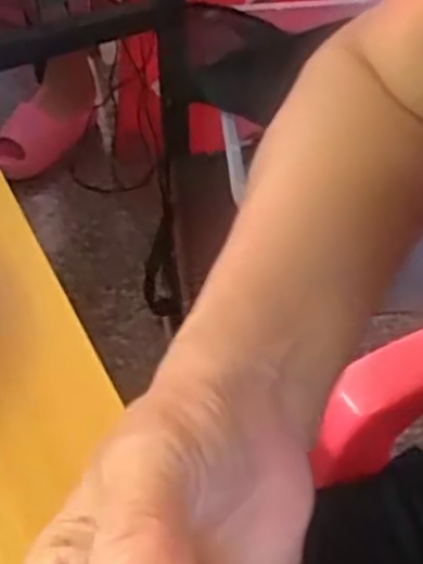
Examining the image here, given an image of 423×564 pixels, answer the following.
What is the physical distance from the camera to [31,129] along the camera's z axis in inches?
53.05

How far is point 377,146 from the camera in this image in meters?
0.35

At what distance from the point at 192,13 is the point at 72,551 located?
0.59 metres

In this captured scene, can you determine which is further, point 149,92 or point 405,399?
point 149,92

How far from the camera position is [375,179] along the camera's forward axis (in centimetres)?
34.7

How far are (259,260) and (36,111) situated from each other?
1093 mm

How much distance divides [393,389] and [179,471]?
0.877ft

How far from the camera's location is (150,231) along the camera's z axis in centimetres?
126.4

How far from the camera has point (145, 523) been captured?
0.19m

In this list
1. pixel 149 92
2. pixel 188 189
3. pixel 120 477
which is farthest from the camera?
pixel 149 92

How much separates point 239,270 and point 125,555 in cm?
15.1

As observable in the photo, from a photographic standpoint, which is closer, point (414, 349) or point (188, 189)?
point (414, 349)

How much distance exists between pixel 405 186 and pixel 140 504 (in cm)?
21.5

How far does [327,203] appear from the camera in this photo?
33.2 centimetres

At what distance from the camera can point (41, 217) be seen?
1.31 metres

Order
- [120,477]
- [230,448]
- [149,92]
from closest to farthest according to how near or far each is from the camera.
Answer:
[120,477]
[230,448]
[149,92]

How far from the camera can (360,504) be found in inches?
19.44

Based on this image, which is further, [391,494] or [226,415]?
[391,494]

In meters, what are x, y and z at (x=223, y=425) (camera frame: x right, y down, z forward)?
(0.003, 0.041, 0.241)

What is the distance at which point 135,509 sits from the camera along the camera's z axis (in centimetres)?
19.1

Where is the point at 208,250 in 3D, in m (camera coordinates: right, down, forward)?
(-0.004, -0.033, 0.837)

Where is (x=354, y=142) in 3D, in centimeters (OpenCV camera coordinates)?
(5.8, -5.7, 34.3)
